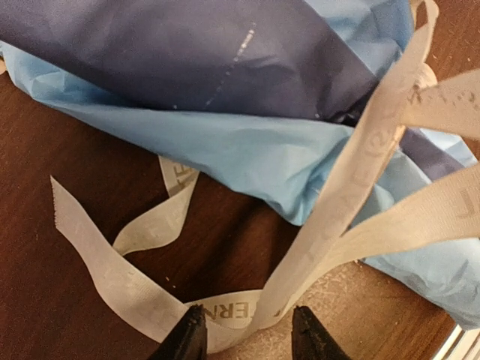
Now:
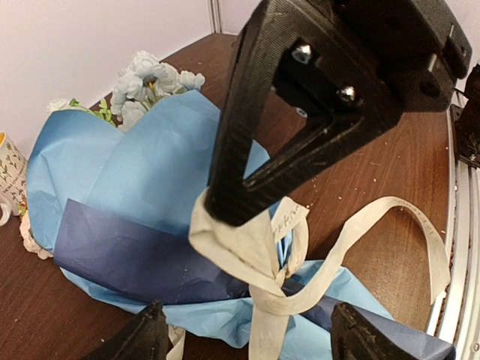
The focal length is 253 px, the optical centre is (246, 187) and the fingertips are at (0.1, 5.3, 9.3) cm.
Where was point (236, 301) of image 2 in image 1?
[333, 127]
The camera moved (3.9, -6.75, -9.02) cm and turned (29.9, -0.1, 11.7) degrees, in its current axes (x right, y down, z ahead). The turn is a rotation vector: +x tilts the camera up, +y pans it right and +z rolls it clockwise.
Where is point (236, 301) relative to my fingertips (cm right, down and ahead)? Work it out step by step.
In image 1: (333, 127)
Lens distortion: small
With the camera's turn undone = (333, 127) rotated by (-29.9, 0.1, -11.7) degrees = (333, 244)
Parallax in x = 333 - 236 = 97 px
Pixels from centre = 333 - 246 = 87 px
Depth = (focal length * move right - pixels from centre * move ahead) / parallax = (253 * 3.9 - 87 * (-9.02)) / 97 = (986.7 - (-784.74)) / 97 = 1771.44 / 97 = 18.3 cm
Right of the camera ~ -0.7 cm
Down from the camera ~ 8.8 cm
From the fingertips = (right, down, depth) - fingertips = (-0.7, 8.8, 18.3) - (0.1, 5.3, 9.3) = (-0.8, 3.5, 9.0) cm
Between the fingers? no
